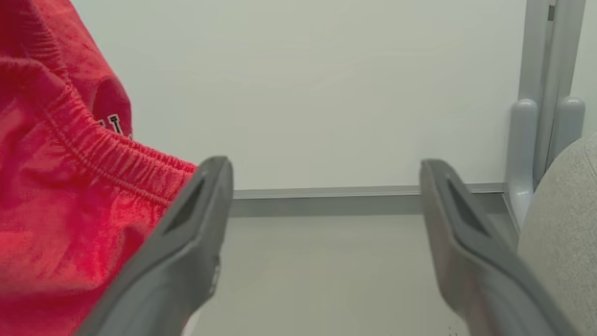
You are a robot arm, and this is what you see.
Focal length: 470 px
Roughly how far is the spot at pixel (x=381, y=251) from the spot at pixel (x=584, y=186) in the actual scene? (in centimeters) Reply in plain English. The spot at pixel (x=381, y=251) and the spot at pixel (x=584, y=186) sit about 42.4 cm from each other.
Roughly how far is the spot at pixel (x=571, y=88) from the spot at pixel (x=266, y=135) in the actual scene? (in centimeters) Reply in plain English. The spot at pixel (x=571, y=88) and the spot at pixel (x=266, y=135) sit about 47.1 cm from each other.
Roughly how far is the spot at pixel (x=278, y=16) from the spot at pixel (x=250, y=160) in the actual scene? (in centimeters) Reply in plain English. The spot at pixel (x=278, y=16) and the spot at pixel (x=250, y=160) sit about 26.0 cm from each other.
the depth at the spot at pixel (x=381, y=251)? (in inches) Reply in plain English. From the lens, the spot at pixel (x=381, y=251) is about 30.7 in away.
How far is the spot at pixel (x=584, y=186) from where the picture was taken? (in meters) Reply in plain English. The spot at pixel (x=584, y=186) lies at roughly 0.387 m from the camera.
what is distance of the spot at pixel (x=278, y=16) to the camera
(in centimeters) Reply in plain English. From where the picture was taken, the spot at pixel (x=278, y=16) is about 67.0 cm away.
